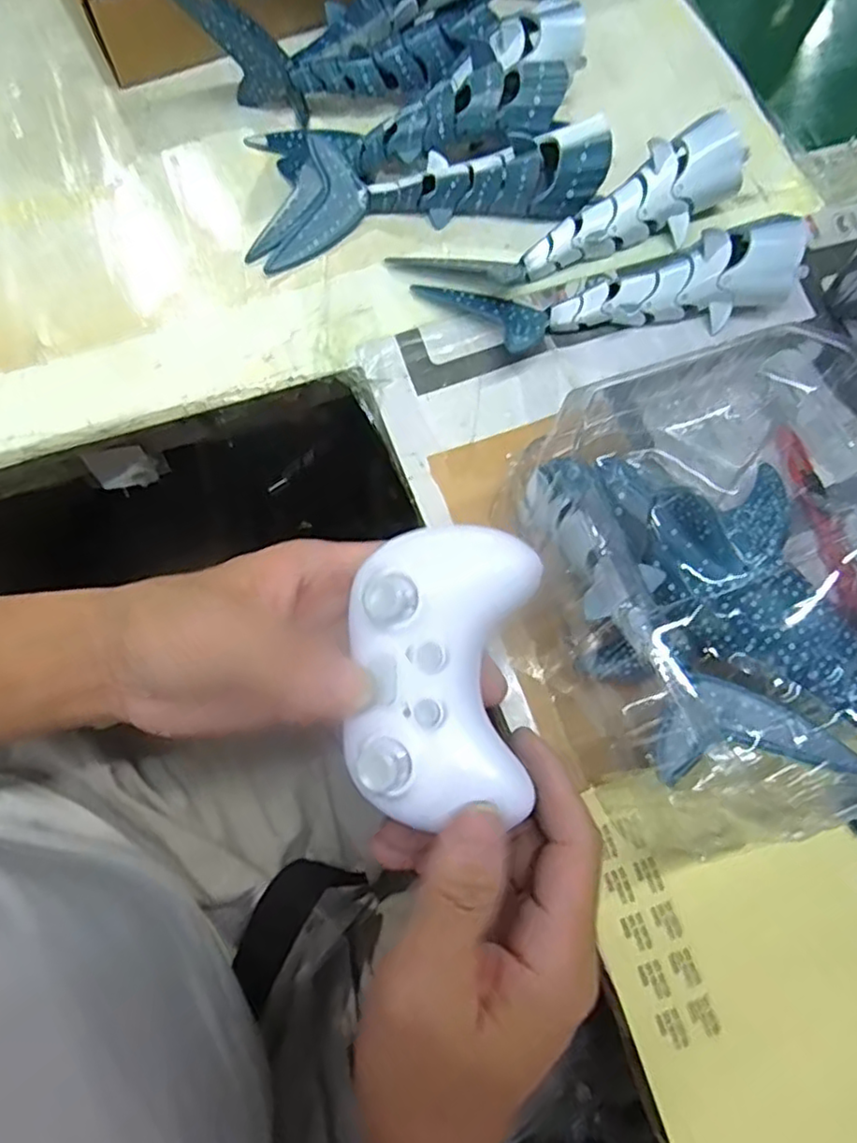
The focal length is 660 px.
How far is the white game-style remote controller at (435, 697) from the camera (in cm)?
23.7
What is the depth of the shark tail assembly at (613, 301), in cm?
37.8
